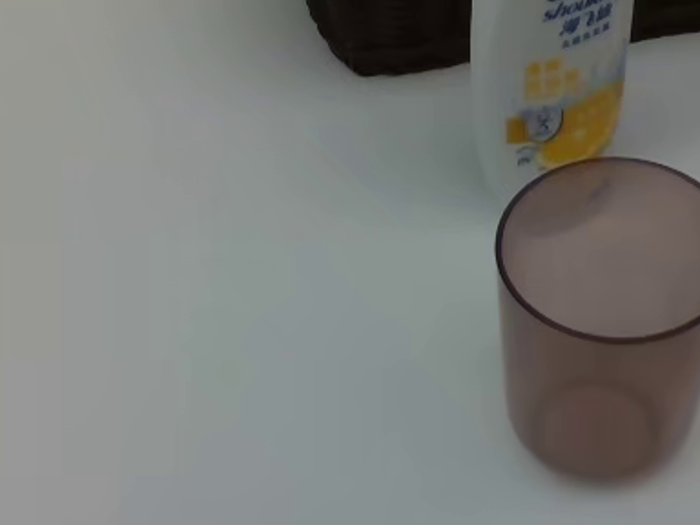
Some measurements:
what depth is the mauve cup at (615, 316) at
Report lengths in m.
The depth is 0.364 meters.

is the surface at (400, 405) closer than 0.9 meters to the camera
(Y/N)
Y

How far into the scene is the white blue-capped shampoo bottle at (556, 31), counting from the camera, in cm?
About 36.9 centimeters.

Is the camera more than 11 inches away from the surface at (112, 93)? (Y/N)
Y

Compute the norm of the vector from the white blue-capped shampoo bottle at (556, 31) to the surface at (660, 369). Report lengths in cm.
Looks like 12.4 centimeters.

